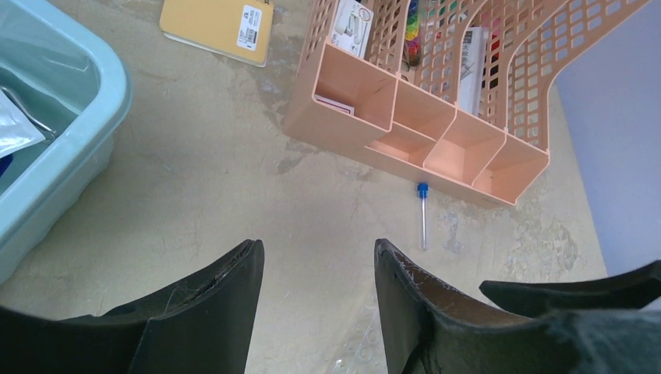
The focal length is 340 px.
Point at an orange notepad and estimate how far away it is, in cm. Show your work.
Pixel: (224, 26)
Edge pixels: (160, 17), (269, 34)
Size in pixels = √((269 - 160)² + (34 - 17)²) = 110 px
Actual size ≈ 10.7 cm
Distance from the camera = focal length × actual size / size in pixels = 340 × 10.7 / 110 = 33.1 cm
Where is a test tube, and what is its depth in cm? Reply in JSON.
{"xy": [423, 187], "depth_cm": 42.9}
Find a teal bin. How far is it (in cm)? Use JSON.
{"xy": [62, 70], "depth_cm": 21.1}
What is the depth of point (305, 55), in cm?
37.3
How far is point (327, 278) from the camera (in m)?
0.359
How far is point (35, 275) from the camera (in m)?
0.254
